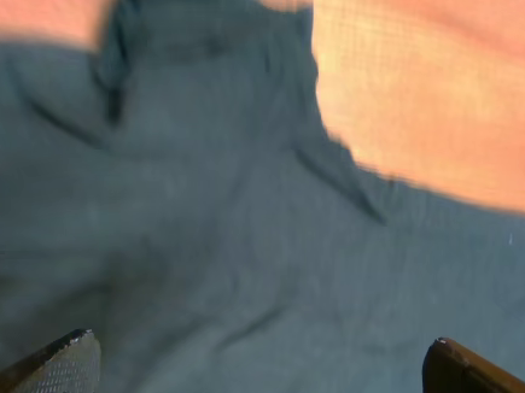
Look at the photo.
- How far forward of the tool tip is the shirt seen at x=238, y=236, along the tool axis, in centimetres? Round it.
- About 18 cm.
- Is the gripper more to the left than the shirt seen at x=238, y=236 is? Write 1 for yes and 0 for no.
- 0
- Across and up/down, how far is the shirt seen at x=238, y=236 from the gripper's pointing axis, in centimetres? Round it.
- 2 cm left, 7 cm down.
